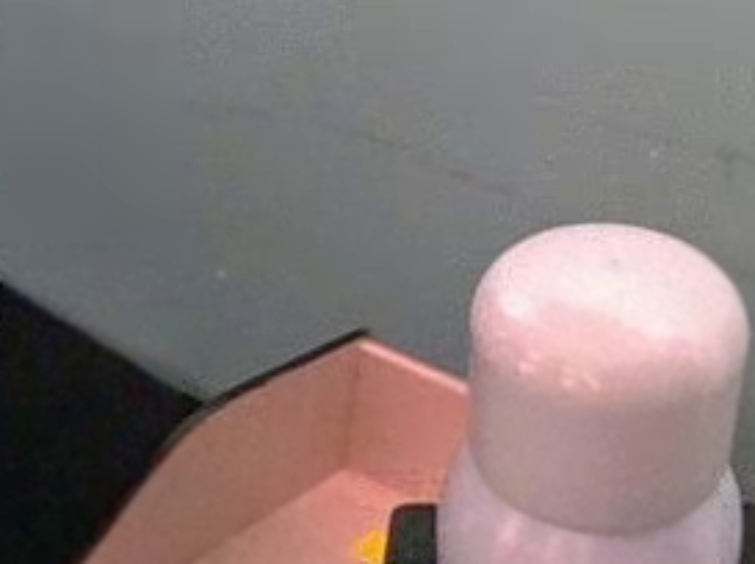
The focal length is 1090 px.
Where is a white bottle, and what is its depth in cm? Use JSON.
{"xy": [587, 515], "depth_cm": 12.6}
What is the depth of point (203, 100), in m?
0.557
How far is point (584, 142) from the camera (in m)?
0.429
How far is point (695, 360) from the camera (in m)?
0.121
